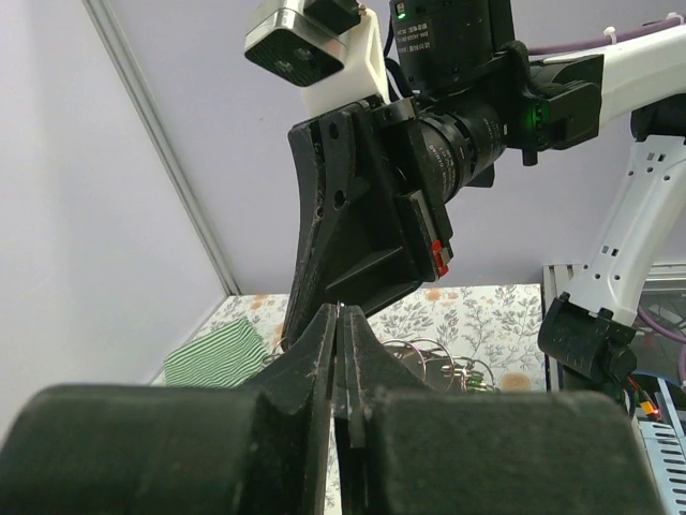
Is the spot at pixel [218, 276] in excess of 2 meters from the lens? no
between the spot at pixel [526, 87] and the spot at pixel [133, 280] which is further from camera the spot at pixel [133, 280]
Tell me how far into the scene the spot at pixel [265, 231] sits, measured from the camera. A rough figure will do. 0.95 meters
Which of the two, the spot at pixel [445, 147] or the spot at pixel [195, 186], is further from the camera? the spot at pixel [195, 186]
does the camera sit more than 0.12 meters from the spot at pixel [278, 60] yes
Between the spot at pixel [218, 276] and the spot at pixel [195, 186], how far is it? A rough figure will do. 0.23 meters
